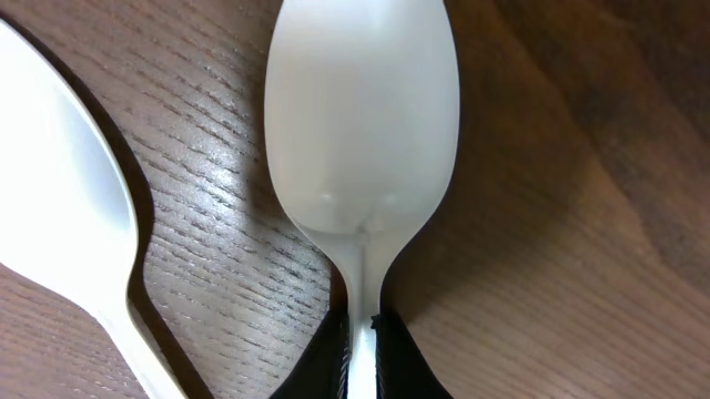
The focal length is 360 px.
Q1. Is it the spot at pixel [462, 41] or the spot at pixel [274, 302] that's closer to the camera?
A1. spot at pixel [462, 41]

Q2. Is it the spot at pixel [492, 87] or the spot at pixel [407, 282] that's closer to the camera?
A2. spot at pixel [492, 87]

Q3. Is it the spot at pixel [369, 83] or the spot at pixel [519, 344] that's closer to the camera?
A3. spot at pixel [369, 83]

